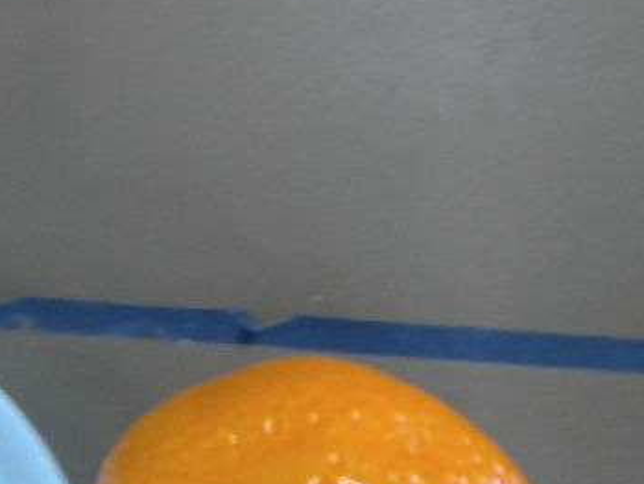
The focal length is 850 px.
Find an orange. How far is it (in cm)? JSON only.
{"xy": [314, 470], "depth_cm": 14.5}
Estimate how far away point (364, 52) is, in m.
0.272
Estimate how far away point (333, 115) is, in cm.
26.6
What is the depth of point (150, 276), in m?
0.252
